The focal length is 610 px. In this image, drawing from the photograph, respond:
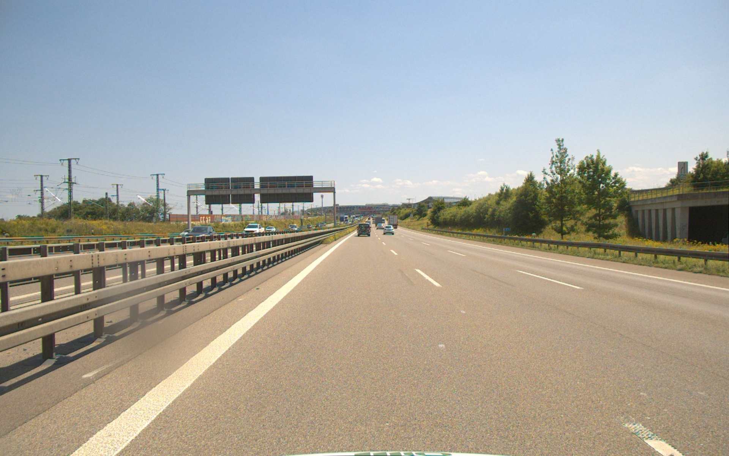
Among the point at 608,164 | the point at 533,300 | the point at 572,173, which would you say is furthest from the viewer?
the point at 572,173

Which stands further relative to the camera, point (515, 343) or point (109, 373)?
point (515, 343)

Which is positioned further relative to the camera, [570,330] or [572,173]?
[572,173]

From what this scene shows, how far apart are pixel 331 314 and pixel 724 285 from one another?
12389mm

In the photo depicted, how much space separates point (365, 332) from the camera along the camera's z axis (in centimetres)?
890

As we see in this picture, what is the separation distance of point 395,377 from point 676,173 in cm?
8104

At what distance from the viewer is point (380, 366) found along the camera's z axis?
6.83m

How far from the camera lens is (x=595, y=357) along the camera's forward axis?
7.28 m

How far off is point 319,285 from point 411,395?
1045 centimetres

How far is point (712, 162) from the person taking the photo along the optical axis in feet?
216

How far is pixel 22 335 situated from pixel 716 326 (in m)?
9.64

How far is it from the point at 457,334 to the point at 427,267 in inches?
583

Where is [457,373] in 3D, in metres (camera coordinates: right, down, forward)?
(0.92, 1.50, 6.48)

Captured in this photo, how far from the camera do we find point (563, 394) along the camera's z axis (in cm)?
569

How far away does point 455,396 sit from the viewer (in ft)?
18.6

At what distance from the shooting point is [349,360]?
23.2ft

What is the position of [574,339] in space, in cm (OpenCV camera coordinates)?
(284, 153, 855)

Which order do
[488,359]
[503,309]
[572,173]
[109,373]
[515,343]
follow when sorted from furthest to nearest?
[572,173], [503,309], [515,343], [488,359], [109,373]

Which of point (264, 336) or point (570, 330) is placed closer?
point (264, 336)

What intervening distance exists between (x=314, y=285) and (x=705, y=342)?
31.9ft

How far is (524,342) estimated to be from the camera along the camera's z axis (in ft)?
26.7

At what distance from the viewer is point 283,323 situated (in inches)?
386

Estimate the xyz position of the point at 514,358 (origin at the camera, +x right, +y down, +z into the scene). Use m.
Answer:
(1.69, 1.50, 7.21)
